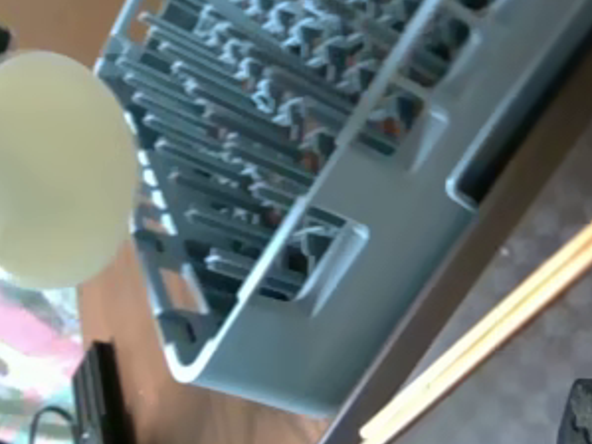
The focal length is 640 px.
Who's farther from the camera here, pixel column 252, row 104 or pixel column 517, row 195? Use a full sentence.
Measured from the camera, the farther of pixel column 252, row 104 and pixel column 517, row 195 is pixel column 252, row 104.
Who's farther from the camera here, pixel column 313, row 437 or pixel column 26, row 139? Use a full sentence.
Measured from the camera, the farther of pixel column 313, row 437 and pixel column 26, row 139 is pixel column 313, row 437.
Who's farther from the camera here, pixel column 313, row 12 or pixel column 557, row 222? Use a full sentence.
Measured from the camera, the farther of pixel column 313, row 12 and pixel column 557, row 222 is pixel column 313, row 12.
So how far is pixel column 252, row 104 from pixel column 331, row 304? Use a full sentence.
In the real scene, pixel column 252, row 104 and pixel column 331, row 304 are separated by 26.5 cm, point to point.
Is pixel column 331, row 304 out past 60 cm from the camera? (Y/N)
N
Distance between pixel column 313, row 12 and pixel column 313, row 437 please
Use a full sentence.
The distance separating pixel column 313, row 12 and pixel column 313, row 437 is roughly 32.9 cm.
